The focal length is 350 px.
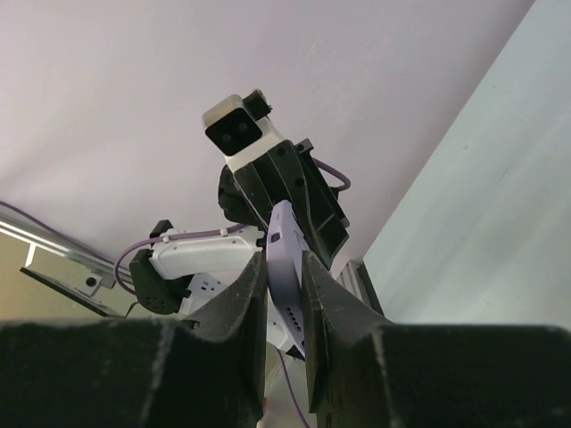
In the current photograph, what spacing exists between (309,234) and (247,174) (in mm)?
81

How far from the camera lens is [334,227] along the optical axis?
11.56 inches

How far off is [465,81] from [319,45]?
0.32m

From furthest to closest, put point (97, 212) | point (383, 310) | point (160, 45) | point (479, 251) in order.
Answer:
point (97, 212)
point (160, 45)
point (383, 310)
point (479, 251)

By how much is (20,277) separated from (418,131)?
3.436 feet

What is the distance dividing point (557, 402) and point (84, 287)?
1.03 m

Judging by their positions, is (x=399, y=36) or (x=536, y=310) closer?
(x=536, y=310)

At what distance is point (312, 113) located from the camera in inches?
30.10

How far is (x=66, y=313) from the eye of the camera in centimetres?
91.8

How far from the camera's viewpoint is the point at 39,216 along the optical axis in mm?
880

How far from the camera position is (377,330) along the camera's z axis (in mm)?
36

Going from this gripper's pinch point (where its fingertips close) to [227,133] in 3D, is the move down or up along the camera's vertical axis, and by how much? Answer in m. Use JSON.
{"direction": "up", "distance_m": 0.090}

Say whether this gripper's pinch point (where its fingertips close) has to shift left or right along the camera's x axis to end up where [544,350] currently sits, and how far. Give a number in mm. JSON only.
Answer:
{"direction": "right", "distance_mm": 25}

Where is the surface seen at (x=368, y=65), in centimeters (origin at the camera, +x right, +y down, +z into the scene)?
(16.6, -31.5, 72.4)

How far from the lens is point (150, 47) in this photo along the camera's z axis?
0.72 meters

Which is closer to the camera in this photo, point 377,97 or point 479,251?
point 479,251

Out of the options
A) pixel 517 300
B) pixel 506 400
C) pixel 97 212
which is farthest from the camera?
pixel 97 212

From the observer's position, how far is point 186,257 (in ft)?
1.56

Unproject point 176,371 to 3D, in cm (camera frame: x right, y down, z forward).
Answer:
(-1.2, 1.7, 3.7)

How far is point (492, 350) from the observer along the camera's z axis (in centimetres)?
3.3

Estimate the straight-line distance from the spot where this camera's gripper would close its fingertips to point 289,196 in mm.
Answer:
135

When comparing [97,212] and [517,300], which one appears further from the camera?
[97,212]

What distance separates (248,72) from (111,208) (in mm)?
475

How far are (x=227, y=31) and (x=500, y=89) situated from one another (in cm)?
53.2

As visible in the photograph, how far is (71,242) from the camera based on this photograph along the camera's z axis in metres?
0.90

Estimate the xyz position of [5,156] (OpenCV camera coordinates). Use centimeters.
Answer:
(-67.6, -14.4, 82.2)

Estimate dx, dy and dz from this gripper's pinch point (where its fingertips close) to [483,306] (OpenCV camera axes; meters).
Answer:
(0.246, 0.096, 0.287)
